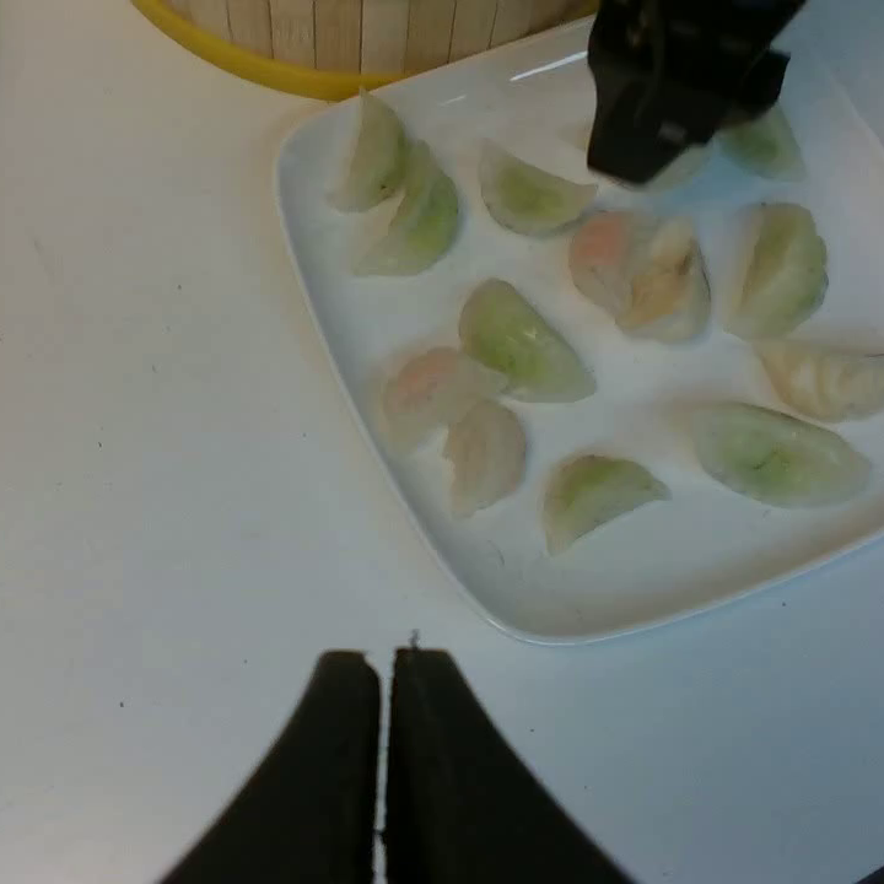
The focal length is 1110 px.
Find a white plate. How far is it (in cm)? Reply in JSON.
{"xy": [699, 548], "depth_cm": 39.1}
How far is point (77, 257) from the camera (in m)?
0.431
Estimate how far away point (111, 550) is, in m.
0.389
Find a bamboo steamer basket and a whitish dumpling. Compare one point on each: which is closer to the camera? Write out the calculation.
Bamboo steamer basket: pixel (317, 47), depth ≈ 43.4 cm
Whitish dumpling: pixel (781, 462), depth ≈ 38.8 cm
Depths: 38.8 < 43.4
Closer: whitish dumpling
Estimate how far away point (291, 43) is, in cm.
43.5
